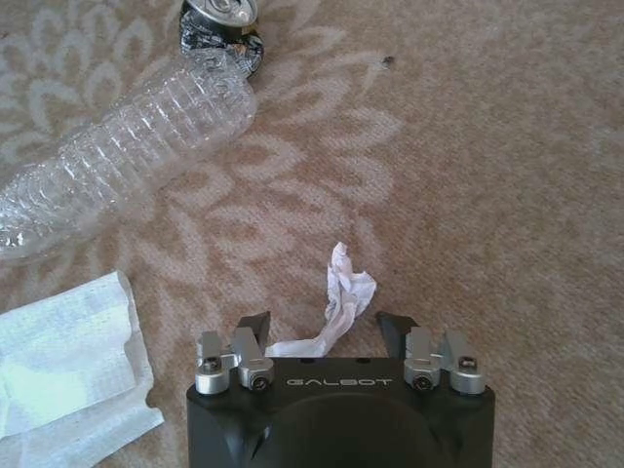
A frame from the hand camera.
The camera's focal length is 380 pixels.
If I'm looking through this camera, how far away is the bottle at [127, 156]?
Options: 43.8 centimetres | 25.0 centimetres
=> 25.0 centimetres
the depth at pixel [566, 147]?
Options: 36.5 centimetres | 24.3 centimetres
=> 24.3 centimetres
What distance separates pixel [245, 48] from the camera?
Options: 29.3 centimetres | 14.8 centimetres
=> 29.3 centimetres
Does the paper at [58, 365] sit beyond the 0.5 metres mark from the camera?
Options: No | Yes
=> No
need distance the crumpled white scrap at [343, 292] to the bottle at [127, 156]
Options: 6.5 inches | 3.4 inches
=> 6.5 inches
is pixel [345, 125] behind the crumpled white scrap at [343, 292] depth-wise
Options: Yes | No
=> Yes
